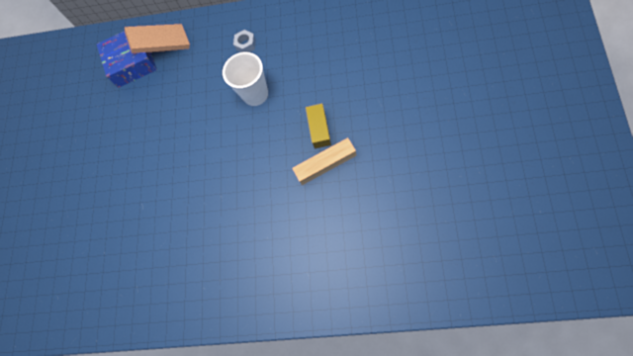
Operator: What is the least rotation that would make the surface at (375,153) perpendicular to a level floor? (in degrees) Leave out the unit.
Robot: 90
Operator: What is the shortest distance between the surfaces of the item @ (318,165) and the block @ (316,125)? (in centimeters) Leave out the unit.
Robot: 1.3
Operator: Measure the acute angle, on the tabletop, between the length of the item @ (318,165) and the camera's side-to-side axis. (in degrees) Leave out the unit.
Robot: 27
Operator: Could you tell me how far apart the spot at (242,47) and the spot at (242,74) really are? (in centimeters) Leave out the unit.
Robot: 7.5
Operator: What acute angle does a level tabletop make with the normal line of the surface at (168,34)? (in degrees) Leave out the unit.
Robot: 60
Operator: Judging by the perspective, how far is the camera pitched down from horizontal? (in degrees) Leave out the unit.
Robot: 69
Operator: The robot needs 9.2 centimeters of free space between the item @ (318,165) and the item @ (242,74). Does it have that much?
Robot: Yes
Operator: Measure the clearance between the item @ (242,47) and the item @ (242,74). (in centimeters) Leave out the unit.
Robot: 6.8
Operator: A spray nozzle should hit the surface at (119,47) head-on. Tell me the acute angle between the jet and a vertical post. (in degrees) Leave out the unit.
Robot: 0
